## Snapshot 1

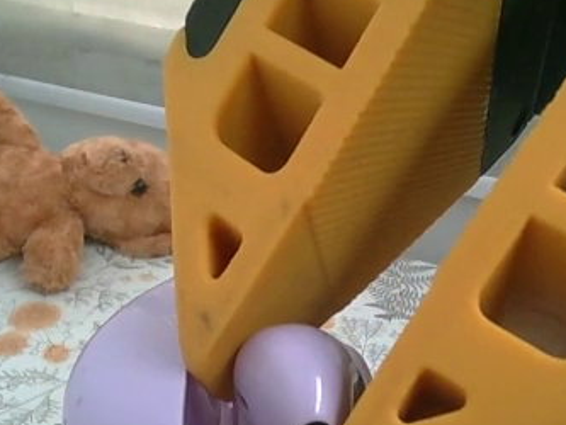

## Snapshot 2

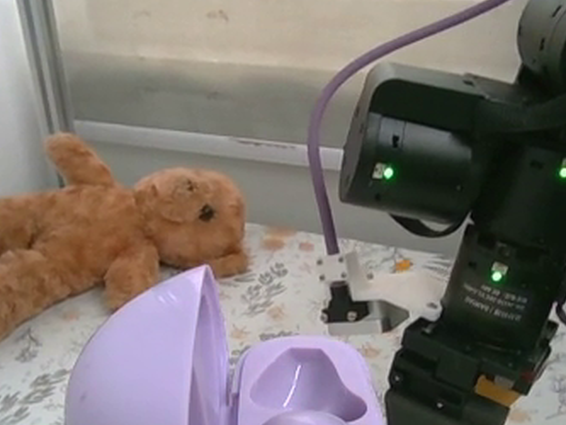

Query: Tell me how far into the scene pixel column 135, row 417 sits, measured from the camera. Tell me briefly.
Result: About 6.8 cm.
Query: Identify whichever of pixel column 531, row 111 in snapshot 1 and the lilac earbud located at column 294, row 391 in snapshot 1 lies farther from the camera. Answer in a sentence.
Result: I'd go with pixel column 531, row 111 in snapshot 1.
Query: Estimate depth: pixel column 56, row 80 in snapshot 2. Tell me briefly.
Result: Depth: 90.2 cm.
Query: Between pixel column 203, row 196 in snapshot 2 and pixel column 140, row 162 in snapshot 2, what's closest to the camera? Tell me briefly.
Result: pixel column 203, row 196 in snapshot 2
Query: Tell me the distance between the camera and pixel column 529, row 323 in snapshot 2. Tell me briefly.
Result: About 31.4 cm from the camera.
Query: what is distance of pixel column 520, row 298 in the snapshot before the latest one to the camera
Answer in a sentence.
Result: I'd say 6.9 cm.
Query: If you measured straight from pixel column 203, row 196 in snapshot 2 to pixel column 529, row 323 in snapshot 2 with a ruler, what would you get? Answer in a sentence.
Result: They're about 41.7 cm apart.
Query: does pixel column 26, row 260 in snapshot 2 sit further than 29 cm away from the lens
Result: yes
